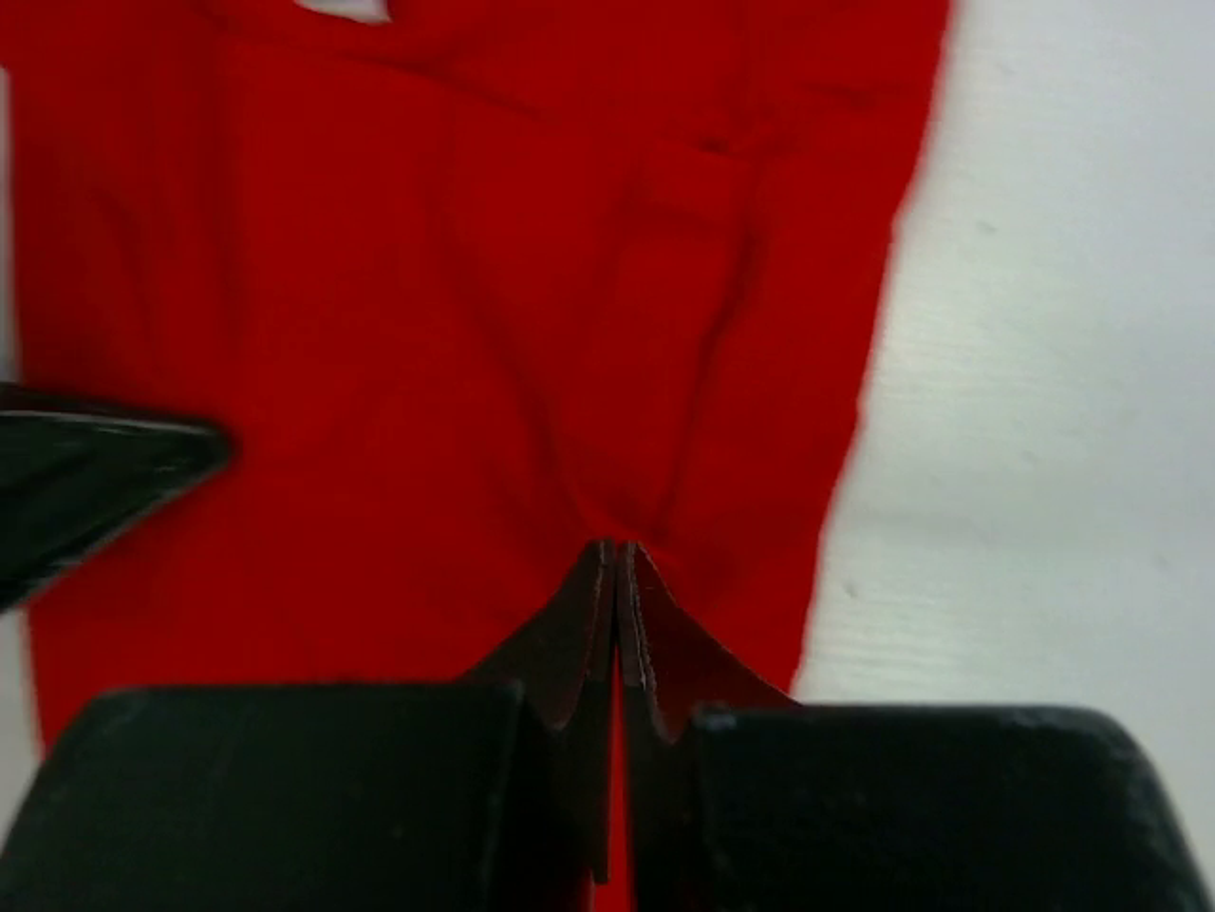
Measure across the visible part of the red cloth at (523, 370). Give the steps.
Physical span ~ 25.9 cm
Edges: (23, 370), (862, 370)
Span in pixels = 862 - 23 = 839 px
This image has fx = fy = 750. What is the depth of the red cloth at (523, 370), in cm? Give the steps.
Depth = focal length * physical span / span in pixels = 750 * 25.9 / 839 = 23.2 cm
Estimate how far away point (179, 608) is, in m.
0.242
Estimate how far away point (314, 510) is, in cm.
22.9
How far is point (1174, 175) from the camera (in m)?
0.201
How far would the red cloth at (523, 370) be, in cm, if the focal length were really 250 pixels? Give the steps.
Depth = focal length * physical span / span in pixels = 250 * 25.9 / 839 = 7.7 cm
